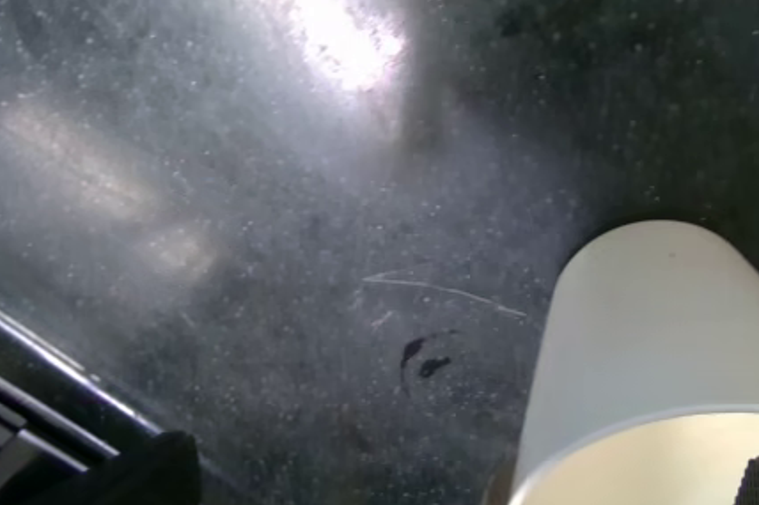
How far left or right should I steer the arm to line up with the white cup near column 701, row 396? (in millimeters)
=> right by 35 mm
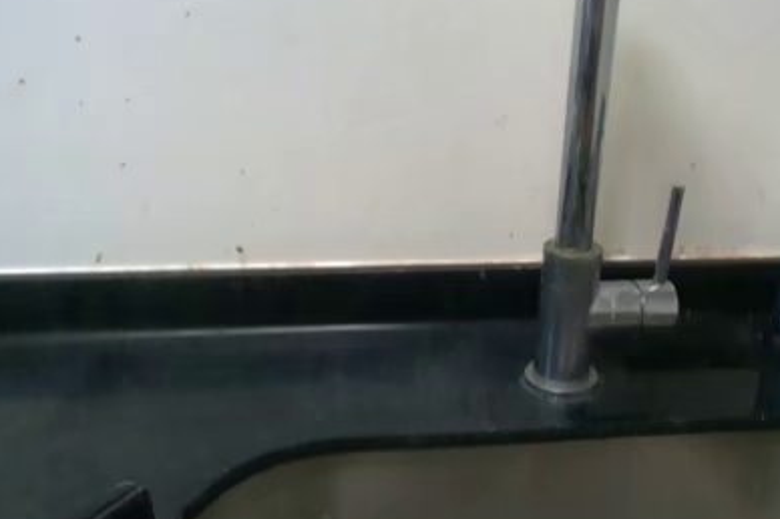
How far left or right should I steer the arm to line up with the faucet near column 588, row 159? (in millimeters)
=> right by 61 mm
